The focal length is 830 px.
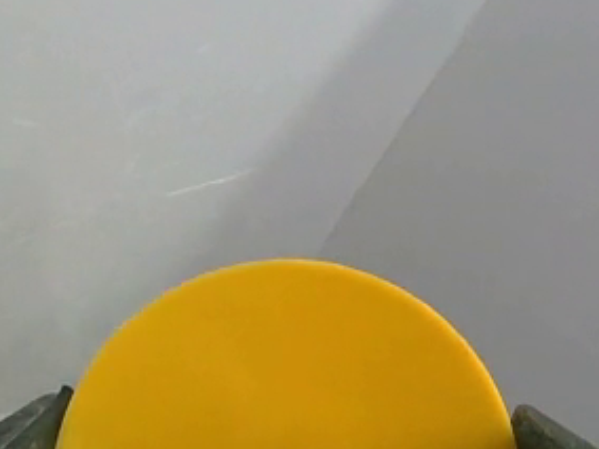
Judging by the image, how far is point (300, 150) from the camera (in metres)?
0.674

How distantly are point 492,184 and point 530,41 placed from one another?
5.52 inches

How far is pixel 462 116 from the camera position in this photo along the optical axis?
0.821 m

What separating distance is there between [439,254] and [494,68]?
0.199m

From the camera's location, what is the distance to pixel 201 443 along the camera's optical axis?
0.128 metres

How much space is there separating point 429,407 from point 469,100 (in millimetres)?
713

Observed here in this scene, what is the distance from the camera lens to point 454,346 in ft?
0.434

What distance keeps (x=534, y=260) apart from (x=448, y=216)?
9.9 centimetres

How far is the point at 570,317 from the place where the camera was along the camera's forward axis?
818 millimetres

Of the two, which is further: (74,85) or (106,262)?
(106,262)

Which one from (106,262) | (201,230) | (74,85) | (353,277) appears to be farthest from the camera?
(201,230)

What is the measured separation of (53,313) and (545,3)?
0.502m

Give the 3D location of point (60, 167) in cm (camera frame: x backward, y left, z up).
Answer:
(-43.2, 12.3, 2.9)

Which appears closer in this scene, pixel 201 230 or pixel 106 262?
pixel 106 262

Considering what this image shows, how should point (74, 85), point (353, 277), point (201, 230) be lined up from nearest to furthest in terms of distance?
point (353, 277)
point (74, 85)
point (201, 230)

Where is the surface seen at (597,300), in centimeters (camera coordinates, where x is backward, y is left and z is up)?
(-79.8, -29.0, -7.4)

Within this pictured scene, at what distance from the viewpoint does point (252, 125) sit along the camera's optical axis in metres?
0.573

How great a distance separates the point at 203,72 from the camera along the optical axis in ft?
1.561

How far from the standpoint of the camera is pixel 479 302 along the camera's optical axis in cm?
86.8

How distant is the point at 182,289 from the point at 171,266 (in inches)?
19.96

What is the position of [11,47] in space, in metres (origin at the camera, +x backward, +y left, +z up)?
(-0.347, 0.118, 0.072)

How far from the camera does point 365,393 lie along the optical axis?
130 millimetres

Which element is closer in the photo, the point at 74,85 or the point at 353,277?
the point at 353,277
